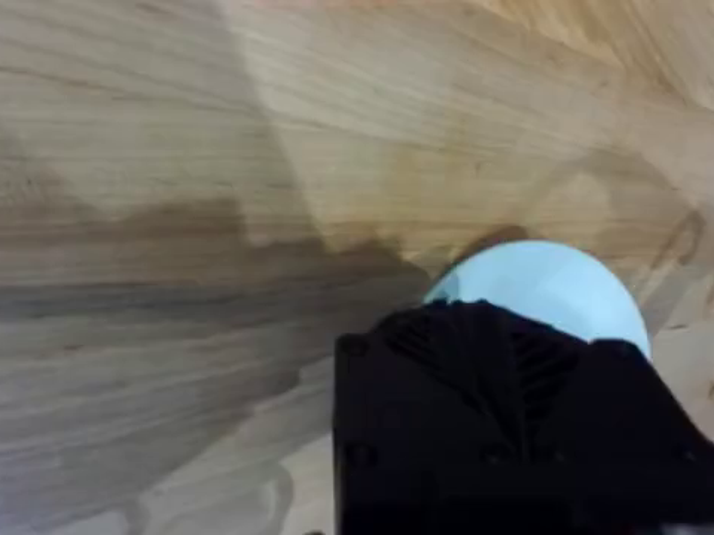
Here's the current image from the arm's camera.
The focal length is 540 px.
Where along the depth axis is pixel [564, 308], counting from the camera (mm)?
228
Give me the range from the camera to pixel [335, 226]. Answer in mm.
169
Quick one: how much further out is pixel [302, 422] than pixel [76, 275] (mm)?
65
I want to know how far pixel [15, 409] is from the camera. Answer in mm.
124
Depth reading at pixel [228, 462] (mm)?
172
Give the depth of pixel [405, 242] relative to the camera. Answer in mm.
192
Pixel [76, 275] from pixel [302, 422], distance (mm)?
96
